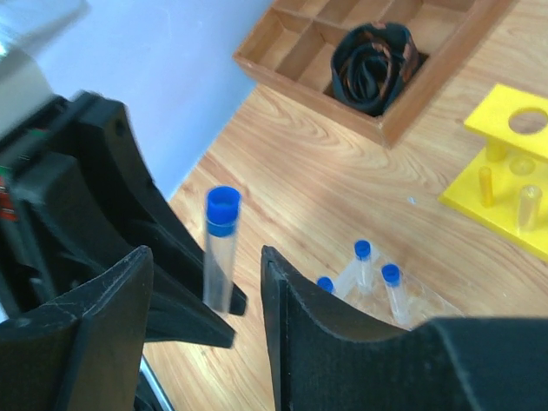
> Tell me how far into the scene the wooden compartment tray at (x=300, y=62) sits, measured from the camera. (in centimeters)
Approx. 49.5 centimeters
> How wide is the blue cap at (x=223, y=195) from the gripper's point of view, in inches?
Approx. 0.5 inches
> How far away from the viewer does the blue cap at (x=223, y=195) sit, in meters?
Approx. 0.137 meters
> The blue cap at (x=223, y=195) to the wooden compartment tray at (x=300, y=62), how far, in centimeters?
Approx. 41.7 centimeters
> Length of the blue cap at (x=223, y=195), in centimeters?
Approx. 1.9 centimeters
